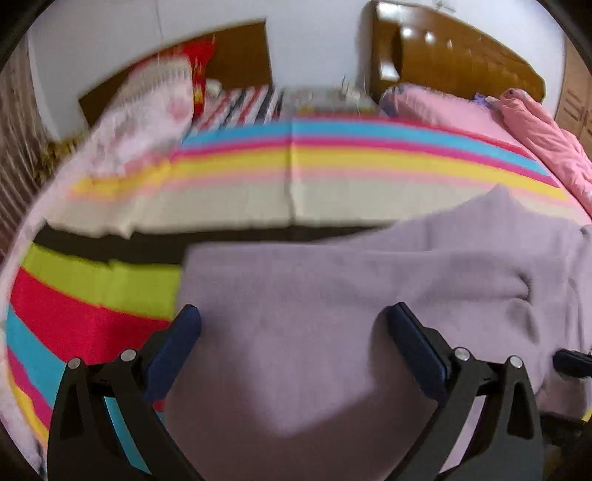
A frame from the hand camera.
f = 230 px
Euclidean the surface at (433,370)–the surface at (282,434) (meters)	0.073
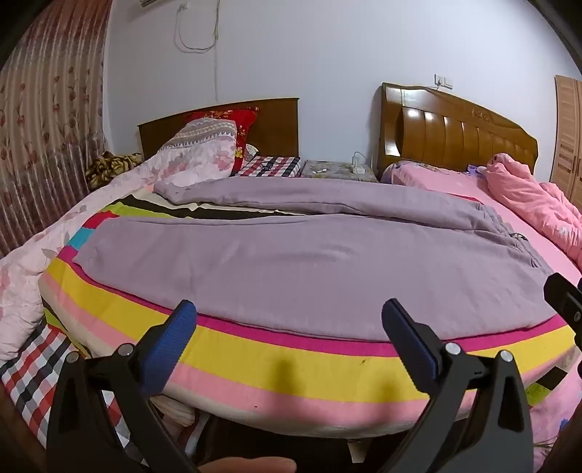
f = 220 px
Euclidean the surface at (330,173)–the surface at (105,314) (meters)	1.366
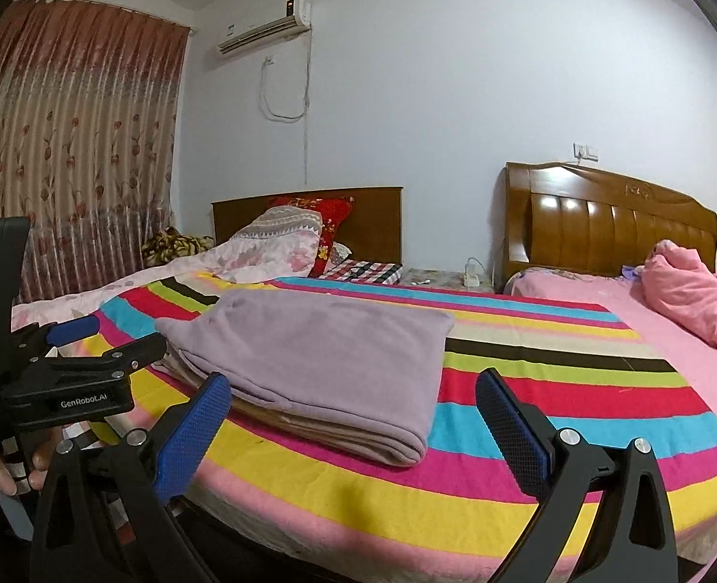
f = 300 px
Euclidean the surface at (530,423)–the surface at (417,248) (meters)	1.707
